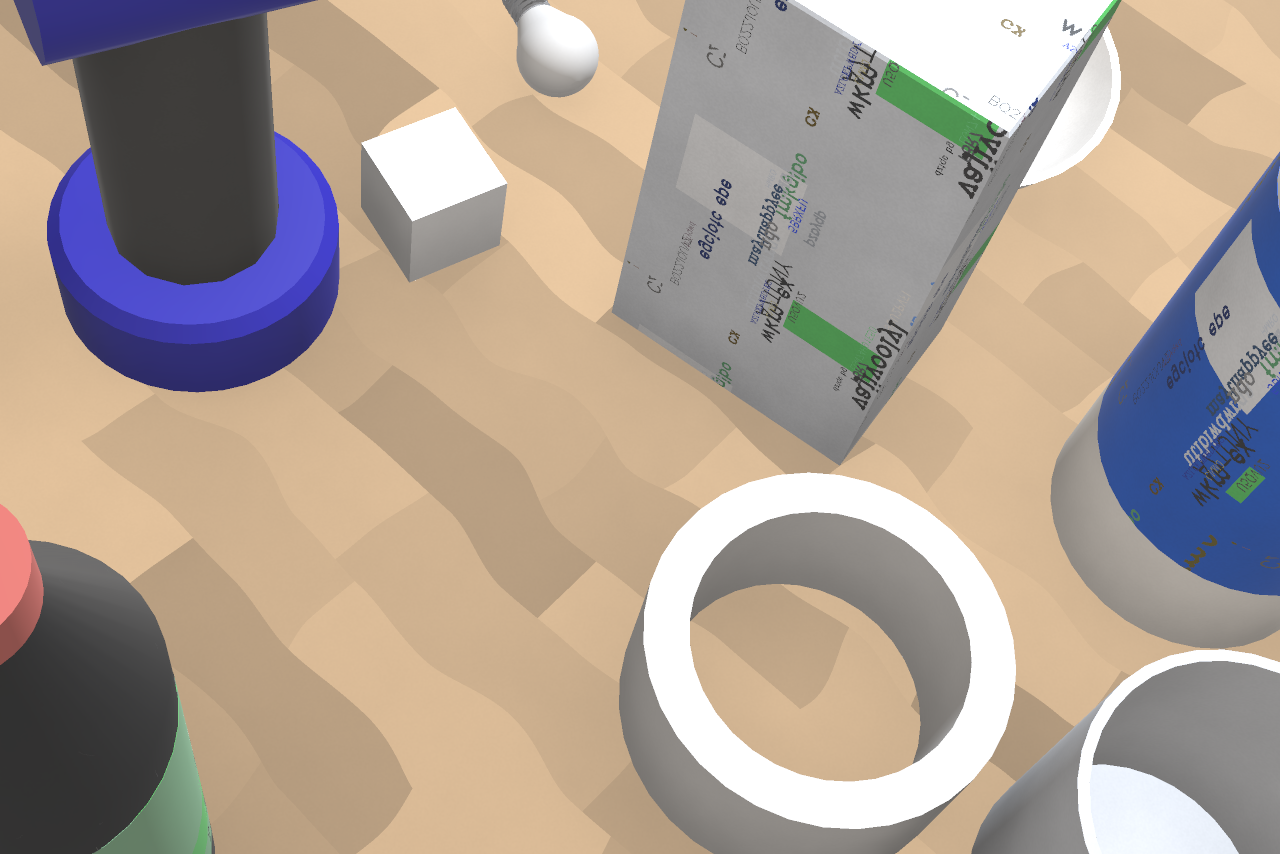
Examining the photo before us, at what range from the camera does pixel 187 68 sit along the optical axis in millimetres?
416

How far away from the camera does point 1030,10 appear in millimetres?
417

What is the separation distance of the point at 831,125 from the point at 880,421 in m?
0.141

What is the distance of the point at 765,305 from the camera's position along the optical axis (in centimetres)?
49.9

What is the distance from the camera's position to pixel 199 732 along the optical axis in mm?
467

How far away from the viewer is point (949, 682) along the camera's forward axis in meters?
0.474

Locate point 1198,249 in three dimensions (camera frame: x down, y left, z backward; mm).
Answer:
(-62, -195, -601)

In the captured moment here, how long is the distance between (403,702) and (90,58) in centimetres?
18.9

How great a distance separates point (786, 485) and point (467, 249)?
0.141 m

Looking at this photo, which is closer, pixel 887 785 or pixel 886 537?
pixel 887 785

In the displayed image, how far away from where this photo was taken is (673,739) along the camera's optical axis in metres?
0.438

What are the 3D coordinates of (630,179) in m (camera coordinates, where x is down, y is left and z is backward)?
(-0.083, 0.003, -0.580)

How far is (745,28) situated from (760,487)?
0.125 meters

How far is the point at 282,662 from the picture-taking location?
1.573 feet

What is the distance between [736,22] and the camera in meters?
0.424

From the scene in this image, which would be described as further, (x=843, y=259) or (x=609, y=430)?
(x=609, y=430)
